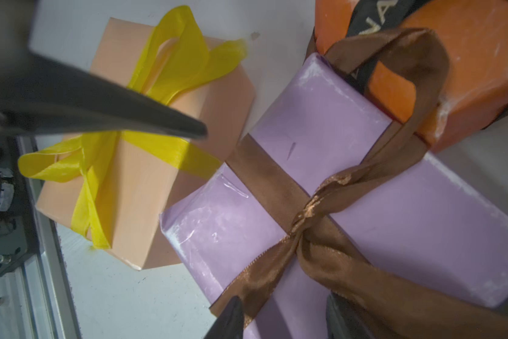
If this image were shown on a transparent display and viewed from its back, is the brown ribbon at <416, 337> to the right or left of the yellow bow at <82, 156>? left
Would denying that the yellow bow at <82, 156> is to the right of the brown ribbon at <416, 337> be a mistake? no
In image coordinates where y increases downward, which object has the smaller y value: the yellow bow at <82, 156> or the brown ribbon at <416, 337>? the yellow bow
